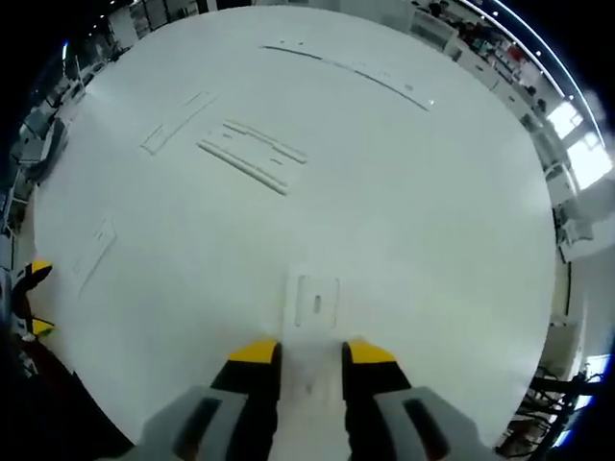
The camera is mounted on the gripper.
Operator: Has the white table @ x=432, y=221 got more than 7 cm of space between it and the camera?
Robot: Yes.
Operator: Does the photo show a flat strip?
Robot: Yes.
